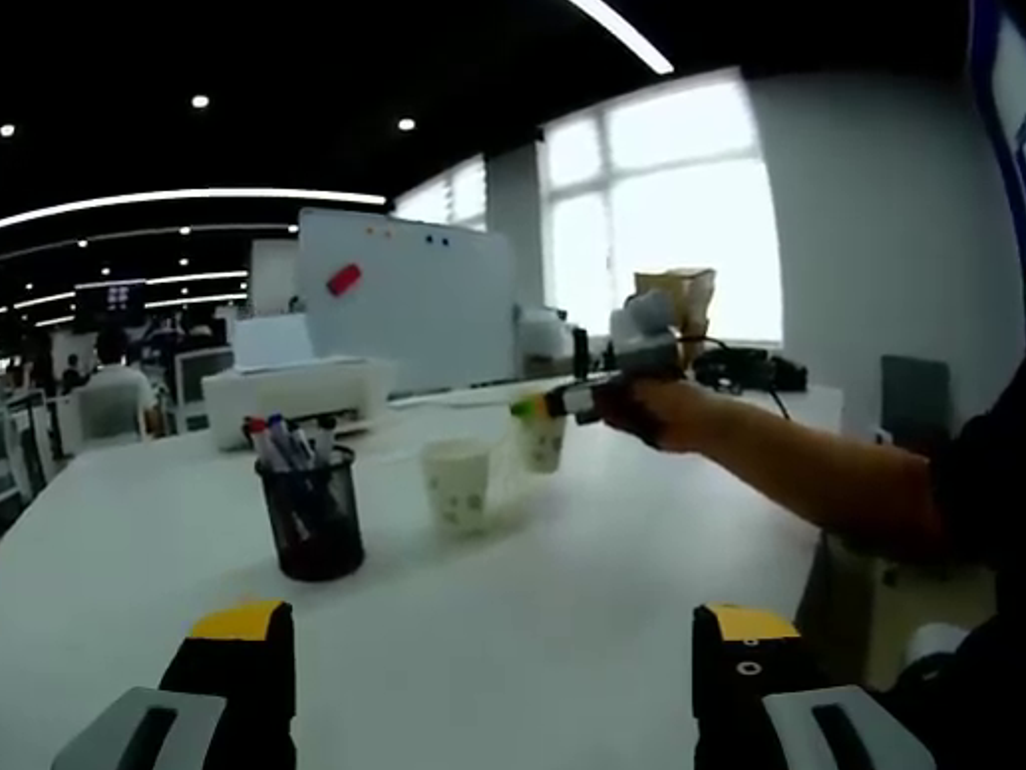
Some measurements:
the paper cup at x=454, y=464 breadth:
6 cm.
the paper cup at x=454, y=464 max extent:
9 cm.
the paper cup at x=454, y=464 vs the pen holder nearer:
The pen holder.
